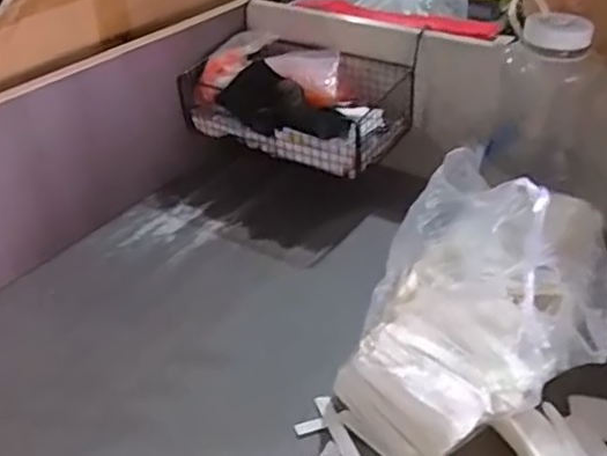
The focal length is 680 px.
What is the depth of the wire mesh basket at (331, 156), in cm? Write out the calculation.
Opposite edges: (177, 77), (411, 125)
Actual size ≈ 31.0 cm
Size in the image = √((411 - 177)² + (125 - 77)²) = 239 px
Depth = focal length · actual size / size in the image = 680 · 31.0 / 239 = 88.2 cm
